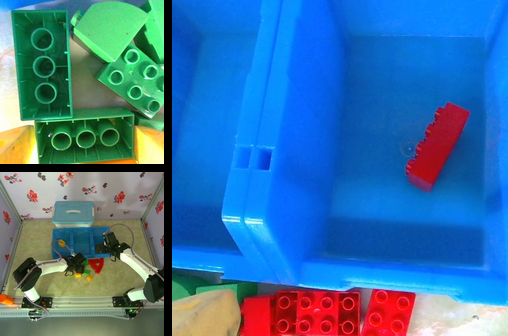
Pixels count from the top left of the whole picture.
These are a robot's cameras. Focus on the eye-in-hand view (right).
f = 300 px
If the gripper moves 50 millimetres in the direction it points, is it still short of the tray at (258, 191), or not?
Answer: Yes.
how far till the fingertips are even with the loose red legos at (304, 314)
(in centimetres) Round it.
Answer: Approximately 9 centimetres.
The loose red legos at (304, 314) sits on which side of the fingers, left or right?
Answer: Left.
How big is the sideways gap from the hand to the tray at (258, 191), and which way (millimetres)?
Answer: Left 61 millimetres.
